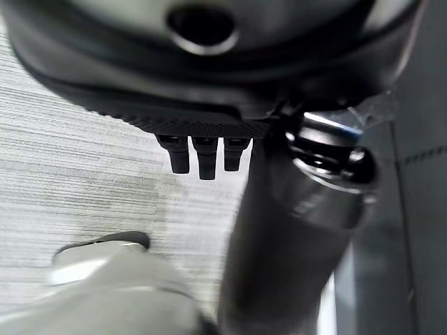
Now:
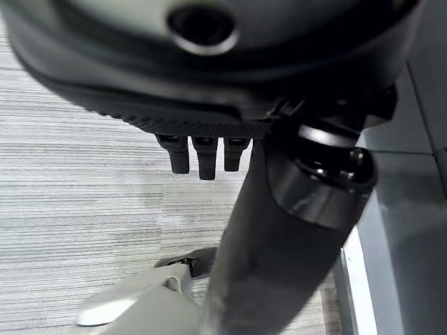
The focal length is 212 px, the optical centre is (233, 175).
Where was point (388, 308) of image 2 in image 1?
[349, 283]
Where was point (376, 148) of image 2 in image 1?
hidden
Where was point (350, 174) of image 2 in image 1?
on the gripper
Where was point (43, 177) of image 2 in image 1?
[49, 130]
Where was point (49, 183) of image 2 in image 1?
[54, 137]
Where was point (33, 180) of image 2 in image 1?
[39, 131]
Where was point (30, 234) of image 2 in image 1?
[28, 182]
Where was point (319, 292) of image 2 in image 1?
hidden
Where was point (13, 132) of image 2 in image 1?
[24, 81]
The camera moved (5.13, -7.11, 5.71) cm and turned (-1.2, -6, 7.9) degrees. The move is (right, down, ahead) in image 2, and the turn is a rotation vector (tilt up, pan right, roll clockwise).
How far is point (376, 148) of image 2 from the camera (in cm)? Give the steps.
Same point in image 1: hidden, so can't triangulate
Depth by eye ~ 55.2 cm
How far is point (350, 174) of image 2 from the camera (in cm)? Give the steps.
Same point in image 1: it moves with the camera, so can't triangulate
Depth by eye ~ 7.5 cm
